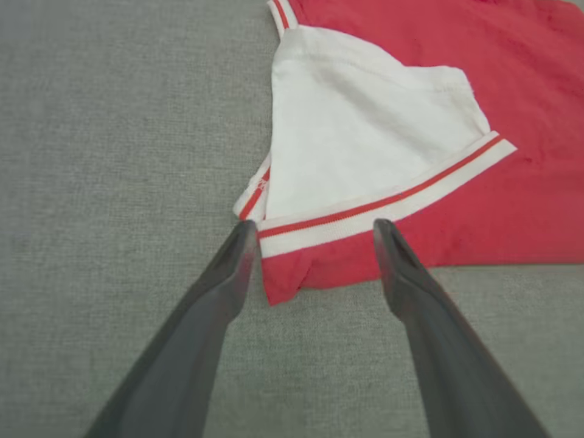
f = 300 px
> how far away is the garment at pixel column 553, row 91 from the surface at column 281, row 389
Reply in plain English.
About 11.0 in, straight-line.
> In this picture, how far from the camera is the surface at column 159, row 239? Reply in plain English.
Looks like 5.7 in.
> Camera distance of the garment at pixel column 553, row 91? Reply in plain English.
Somewhere near 8.3 in.
> At what distance from the camera does the surface at column 281, row 389 appear? Reply in plain English.
That's 5.4 in.
> How far does the surface at column 396, row 17 lie from the point of view of this shot? Reply in plain English.
Estimated at 8.3 in.
> So how far is the surface at column 298, row 371 from the surface at column 389, row 356? Reply in plain English.
1.8 in
> From the camera, how far is the surface at column 12, row 125? Reply in plain English.
Roughly 6.0 in.
